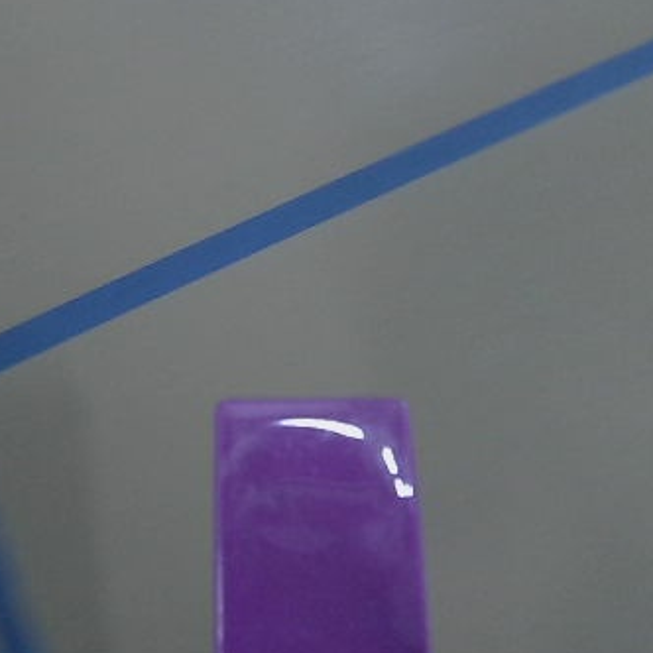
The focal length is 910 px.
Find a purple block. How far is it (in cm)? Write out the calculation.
Position in the image: (323, 648)
Opposite edges: (217, 587), (423, 587)
Span in pixels = 423 - 217 = 206 px
Actual span: about 3.0 cm
Distance from the camera = focal length * actual span / span in pixels = 910 * 3.0 / 206 = 13.3 cm
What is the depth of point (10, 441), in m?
0.249
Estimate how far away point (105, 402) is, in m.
0.253
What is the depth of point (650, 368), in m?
0.265
